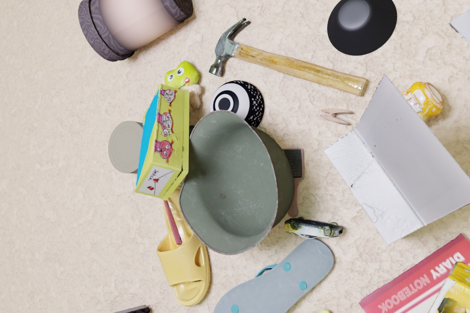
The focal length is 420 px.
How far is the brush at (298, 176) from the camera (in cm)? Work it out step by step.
Edges: (293, 148), (297, 215)
Real size parallel to the image plane ≈ 13.2 cm
Apparent size = √((297 − 293)² + (215 − 148)²) = 67 px
Distance from the camera = focal length × real size ÷ apparent size = 420 × 13.2 ÷ 67 = 82.7 cm
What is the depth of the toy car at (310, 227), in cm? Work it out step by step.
Edges: (284, 223), (342, 233)
Real size parallel to the image plane ≈ 10.9 cm
Apparent size = √((342 − 284)² + (233 − 223)²) = 59 px
Distance from the camera = focal length × real size ÷ apparent size = 420 × 10.9 ÷ 59 = 77.6 cm
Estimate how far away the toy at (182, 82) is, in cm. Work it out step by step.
Edges: (165, 74), (200, 106)
Real size parallel to the image plane ≈ 10.9 cm
Apparent size = √((200 − 165)² + (106 − 74)²) = 47 px
Distance from the camera = focal length × real size ÷ apparent size = 420 × 10.9 ÷ 47 = 97.4 cm
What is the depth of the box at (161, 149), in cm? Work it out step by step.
Edges: (173, 88), (159, 198)
Real size parallel to the image plane ≈ 23.3 cm
Apparent size = √((173 − 159)² + (198 − 88)²) = 111 px
Distance from the camera = focal length × real size ÷ apparent size = 420 × 23.3 ÷ 111 = 88.2 cm
